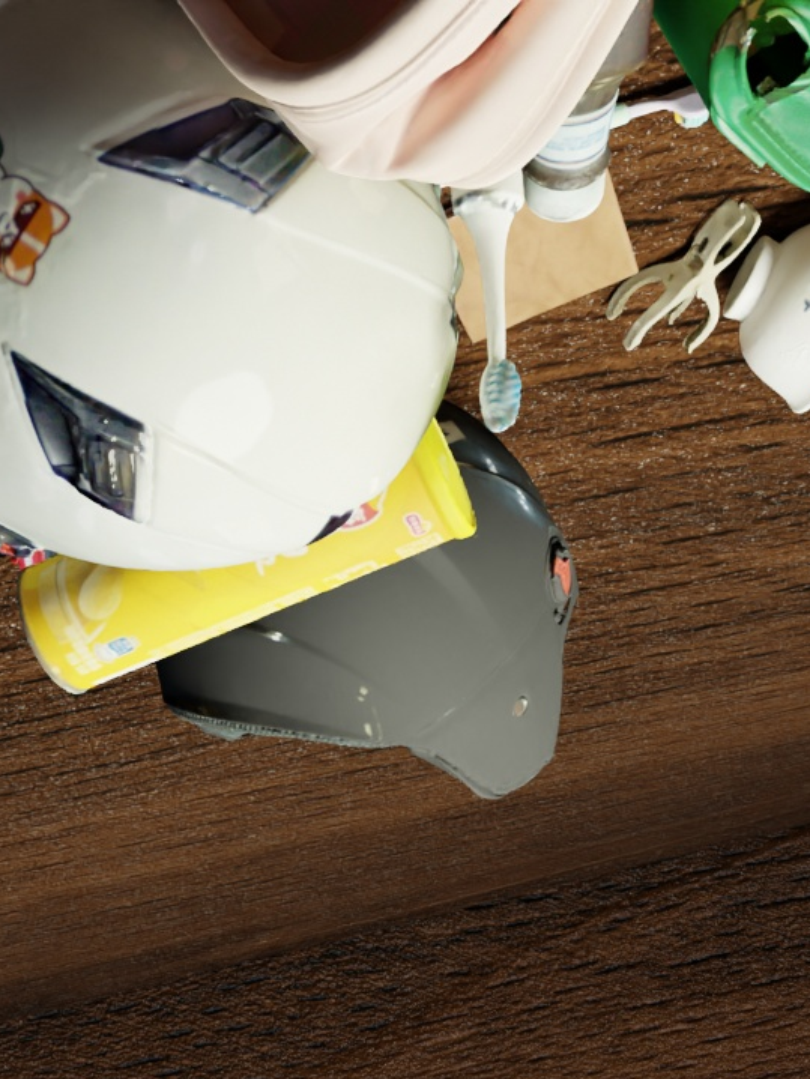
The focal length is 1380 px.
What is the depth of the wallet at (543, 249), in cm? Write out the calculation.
Edges: (456, 300), (633, 248)
True size across the line of sight ≈ 9.9 cm
Apparent size = √((633 - 456)² + (300 - 248)²) = 184 px
Depth = focal length · true size / apparent size = 1380 · 9.9 / 184 = 74.2 cm
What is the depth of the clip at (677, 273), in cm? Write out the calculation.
Edges: (607, 319), (752, 206)
True size across the line of sight ≈ 10.7 cm
Apparent size = √((752 - 607)² + (319 - 206)²) = 184 px
Depth = focal length · true size / apparent size = 1380 · 10.7 / 184 = 80.2 cm
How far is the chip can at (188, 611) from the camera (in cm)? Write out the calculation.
Edges: (28, 640), (459, 466)
True size across the line of sight ≈ 22.1 cm
Apparent size = √((459 - 28)² + (640 - 466)²) = 465 px
Depth = focal length · true size / apparent size = 1380 · 22.1 / 465 = 65.6 cm
